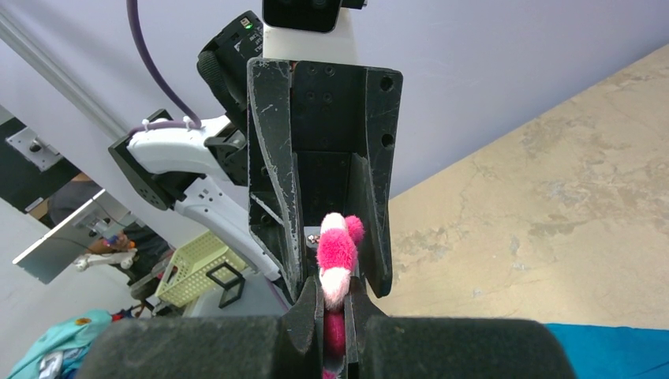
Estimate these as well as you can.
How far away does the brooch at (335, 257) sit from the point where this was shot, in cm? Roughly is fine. Approximately 13 cm.
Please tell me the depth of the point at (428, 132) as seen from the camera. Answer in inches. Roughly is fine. Approximately 30 in.
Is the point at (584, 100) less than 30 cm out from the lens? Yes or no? No.
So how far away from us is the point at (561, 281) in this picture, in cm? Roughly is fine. Approximately 43 cm.
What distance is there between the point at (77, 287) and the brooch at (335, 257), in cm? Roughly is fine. Approximately 295 cm.
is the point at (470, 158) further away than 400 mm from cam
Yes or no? Yes.
